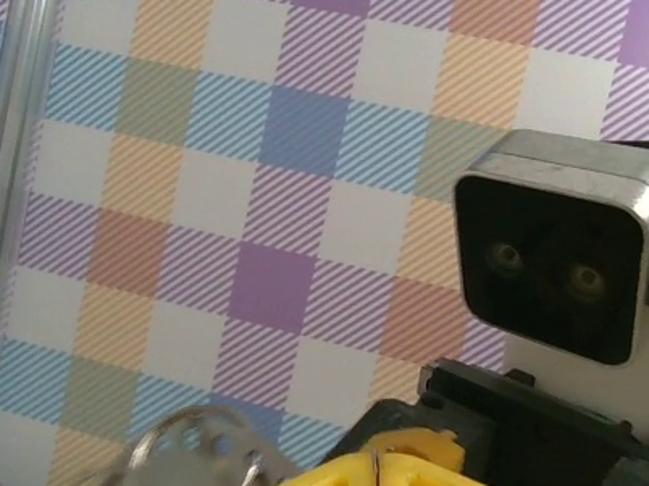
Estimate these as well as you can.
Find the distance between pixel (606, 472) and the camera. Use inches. 5.4 in
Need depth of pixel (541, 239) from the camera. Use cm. 13.1 cm
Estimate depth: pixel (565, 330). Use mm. 140 mm
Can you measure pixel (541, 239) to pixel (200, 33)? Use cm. 66.5 cm
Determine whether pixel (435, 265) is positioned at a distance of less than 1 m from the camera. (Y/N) Y
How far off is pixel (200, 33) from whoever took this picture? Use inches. 28.6 in
